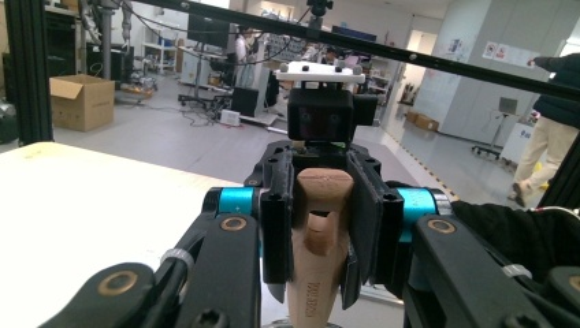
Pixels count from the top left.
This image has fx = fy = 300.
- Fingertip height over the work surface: 22.8 centimetres.
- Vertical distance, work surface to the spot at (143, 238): 0.0 centimetres.
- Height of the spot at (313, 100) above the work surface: 24.9 centimetres.
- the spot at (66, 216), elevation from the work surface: 0.0 centimetres.
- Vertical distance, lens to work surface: 27.1 centimetres.
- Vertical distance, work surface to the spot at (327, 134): 22.8 centimetres.
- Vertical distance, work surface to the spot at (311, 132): 22.8 centimetres.
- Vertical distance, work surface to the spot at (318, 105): 24.7 centimetres.
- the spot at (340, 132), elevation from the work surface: 23.2 centimetres.
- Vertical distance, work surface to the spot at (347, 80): 26.5 centimetres.
